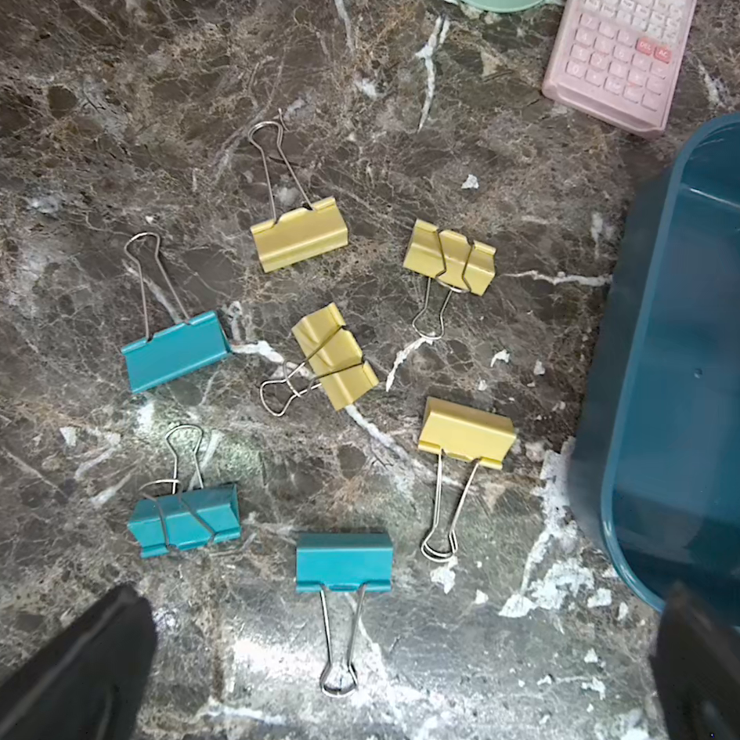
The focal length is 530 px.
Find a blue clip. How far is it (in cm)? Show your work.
Pixel: (341, 561)
Edge pixels: (344, 534), (344, 694)
Size in the image = 694 - 534 = 160 px
Real size ≈ 8.4 cm
Distance = focal length · real size / size in the image = 530 · 8.4 / 160 = 27.8 cm
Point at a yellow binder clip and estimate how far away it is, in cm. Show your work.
Pixel: (466, 433)
Edge pixels: (435, 562), (474, 408)
Size in the image = √((474 - 435)² + (562 - 408)²) = 159 px
Real size ≈ 8.4 cm
Distance = focal length · real size / size in the image = 530 · 8.4 / 159 = 28.0 cm
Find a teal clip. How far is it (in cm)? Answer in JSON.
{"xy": [189, 518], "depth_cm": 26.7}
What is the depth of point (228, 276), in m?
0.299
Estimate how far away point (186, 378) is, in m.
0.290
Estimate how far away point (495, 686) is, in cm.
29.4
